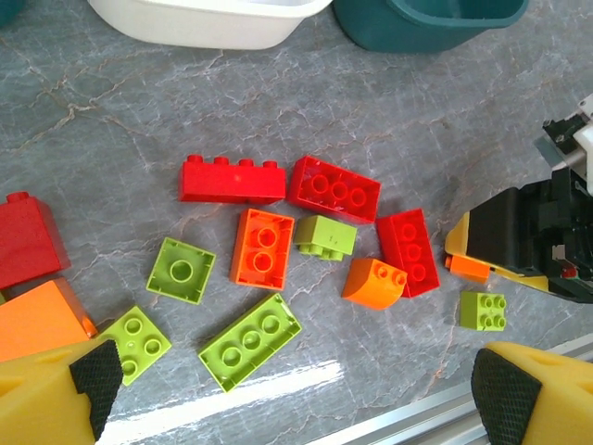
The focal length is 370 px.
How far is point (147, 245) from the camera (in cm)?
22.7
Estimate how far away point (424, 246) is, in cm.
28.3
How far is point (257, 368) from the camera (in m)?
0.233
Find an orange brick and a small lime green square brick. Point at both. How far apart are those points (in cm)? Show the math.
Orange brick: pixel (375, 285), depth ≈ 25.6 cm
Small lime green square brick: pixel (143, 345), depth ≈ 20.4 cm
Difference in the image plane ≈ 14.5 cm
Depth difference = 25.6 - 20.4 = 5.2 cm
Straight-line distance = √(difference in the image plane² + depth difference²) = √(14.5² + 5.2²) = 15.4 cm
